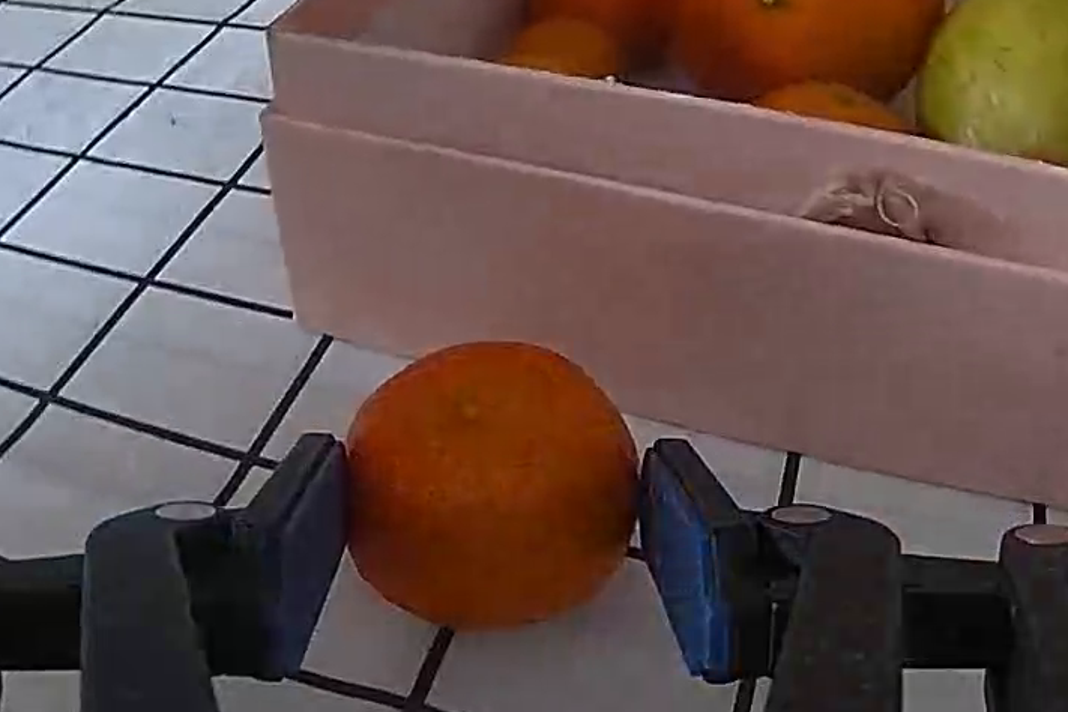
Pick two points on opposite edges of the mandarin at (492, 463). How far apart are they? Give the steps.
Real size ≈ 4.1 cm
Opposite edges: (489, 341), (498, 629)
Size in pixels = √((498 - 489)² + (629 - 341)²) = 288 px
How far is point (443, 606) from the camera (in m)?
0.147
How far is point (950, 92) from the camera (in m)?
0.223
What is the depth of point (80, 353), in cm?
22.3
